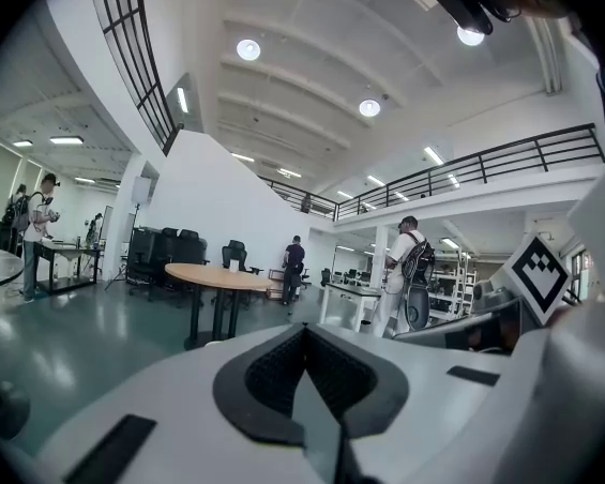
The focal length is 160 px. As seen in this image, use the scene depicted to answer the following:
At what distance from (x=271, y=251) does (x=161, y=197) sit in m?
2.799

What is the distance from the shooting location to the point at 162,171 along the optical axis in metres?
2.822

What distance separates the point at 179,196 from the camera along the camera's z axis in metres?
2.966

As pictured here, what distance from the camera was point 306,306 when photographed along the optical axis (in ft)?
10.902

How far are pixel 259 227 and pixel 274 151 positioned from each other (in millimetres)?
5336

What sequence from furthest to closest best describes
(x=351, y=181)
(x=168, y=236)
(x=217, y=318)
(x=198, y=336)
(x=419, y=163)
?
(x=351, y=181), (x=419, y=163), (x=168, y=236), (x=198, y=336), (x=217, y=318)

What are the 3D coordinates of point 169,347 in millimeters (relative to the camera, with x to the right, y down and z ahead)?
(-1162, 918, 1012)

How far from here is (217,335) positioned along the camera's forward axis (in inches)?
43.75

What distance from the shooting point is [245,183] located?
358.9cm

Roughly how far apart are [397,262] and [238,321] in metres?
2.107

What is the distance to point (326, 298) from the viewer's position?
217.1 centimetres

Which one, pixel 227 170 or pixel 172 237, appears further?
pixel 227 170

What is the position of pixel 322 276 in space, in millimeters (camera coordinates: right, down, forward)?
(821, 1402, 6394)

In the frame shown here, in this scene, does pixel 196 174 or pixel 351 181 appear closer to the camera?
pixel 196 174

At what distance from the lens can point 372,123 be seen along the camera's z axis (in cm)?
482.9

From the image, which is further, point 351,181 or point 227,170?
point 351,181

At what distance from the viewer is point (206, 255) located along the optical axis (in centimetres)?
309.7

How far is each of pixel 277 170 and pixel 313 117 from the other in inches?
134.82

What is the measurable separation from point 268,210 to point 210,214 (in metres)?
1.311

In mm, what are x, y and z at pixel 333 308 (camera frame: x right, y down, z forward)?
(729, 1564, 3576)

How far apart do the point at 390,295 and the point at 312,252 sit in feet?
16.554

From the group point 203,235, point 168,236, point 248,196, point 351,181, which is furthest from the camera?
point 351,181

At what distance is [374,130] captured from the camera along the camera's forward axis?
498.8 cm
